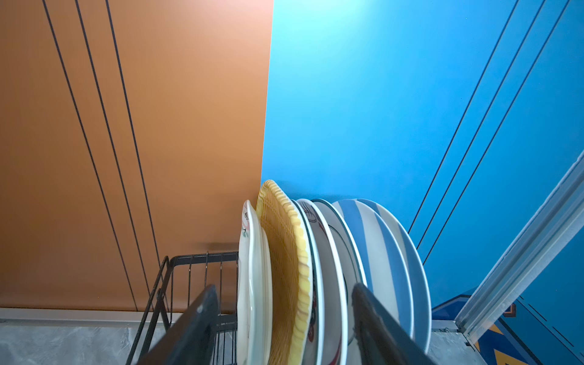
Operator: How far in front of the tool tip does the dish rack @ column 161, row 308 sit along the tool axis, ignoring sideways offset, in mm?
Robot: roughly 108 millimetres
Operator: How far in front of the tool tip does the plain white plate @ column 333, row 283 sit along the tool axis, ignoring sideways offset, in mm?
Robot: roughly 55 millimetres
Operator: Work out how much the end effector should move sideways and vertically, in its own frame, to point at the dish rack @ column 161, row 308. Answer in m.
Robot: left 0.167 metres, then down 0.179 metres
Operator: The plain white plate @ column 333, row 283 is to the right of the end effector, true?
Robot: yep
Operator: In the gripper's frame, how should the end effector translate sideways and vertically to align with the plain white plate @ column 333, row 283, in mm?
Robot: right 39 millimetres, then down 63 millimetres
